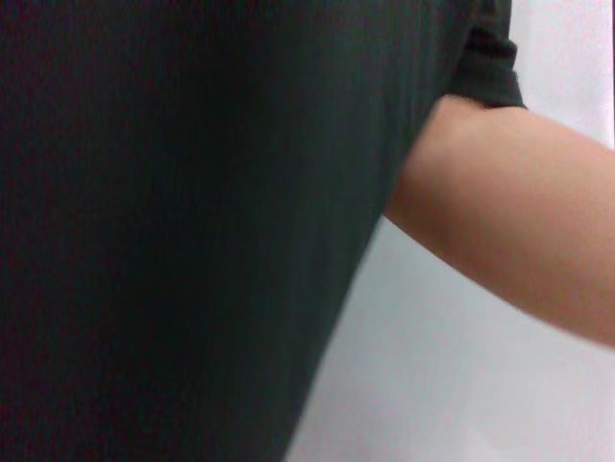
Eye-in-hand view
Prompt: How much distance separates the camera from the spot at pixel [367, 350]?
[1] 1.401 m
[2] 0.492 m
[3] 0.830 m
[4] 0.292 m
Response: 2

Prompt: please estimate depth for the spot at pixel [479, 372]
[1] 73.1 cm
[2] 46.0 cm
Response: 2

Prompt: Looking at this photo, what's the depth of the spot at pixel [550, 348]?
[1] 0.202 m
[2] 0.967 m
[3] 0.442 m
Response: 3

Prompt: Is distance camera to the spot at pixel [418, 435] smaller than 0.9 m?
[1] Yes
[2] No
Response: 1

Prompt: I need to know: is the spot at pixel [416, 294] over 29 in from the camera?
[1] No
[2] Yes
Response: 1

